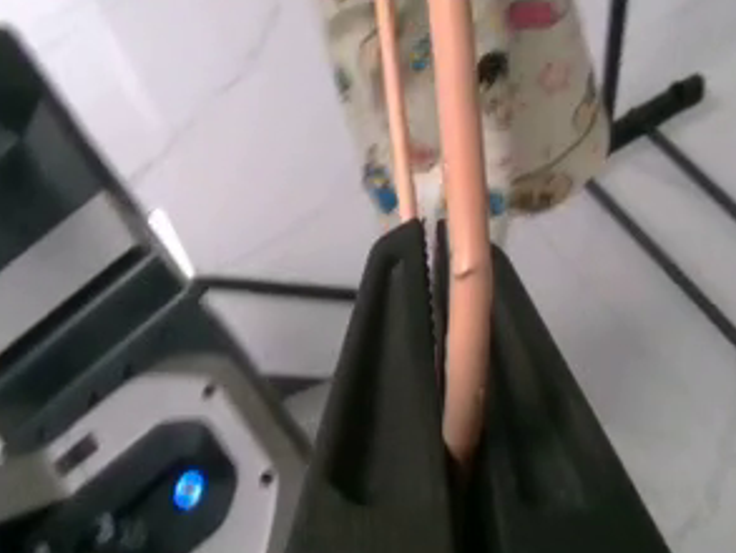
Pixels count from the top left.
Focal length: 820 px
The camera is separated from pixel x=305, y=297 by one hundred twenty-eight centimetres.
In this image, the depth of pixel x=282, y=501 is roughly forty-one centimetres.
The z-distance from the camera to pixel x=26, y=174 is fifty-three centimetres.
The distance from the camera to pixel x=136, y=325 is forty-nine centimetres.
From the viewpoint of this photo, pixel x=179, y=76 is one hundred fifty-six centimetres away.
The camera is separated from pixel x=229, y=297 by one hundred thirty centimetres.
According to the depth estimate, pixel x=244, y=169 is one hundred forty-two centimetres from the camera.
